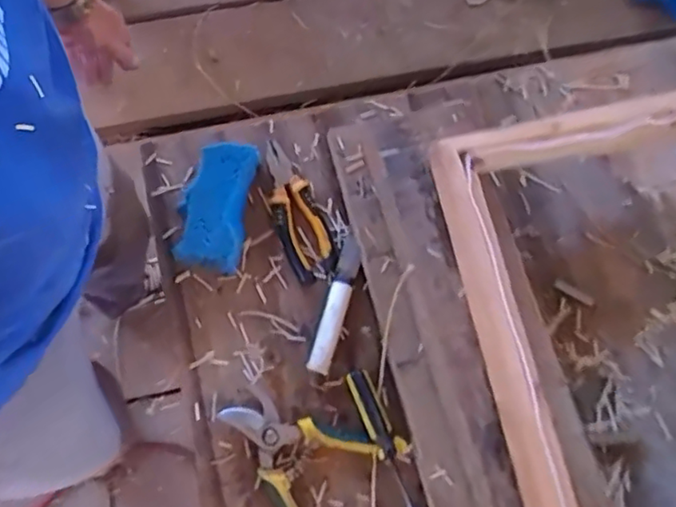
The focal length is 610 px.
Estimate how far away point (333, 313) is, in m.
0.64
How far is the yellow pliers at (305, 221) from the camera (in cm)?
66.8
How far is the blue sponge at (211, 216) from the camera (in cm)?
64.8
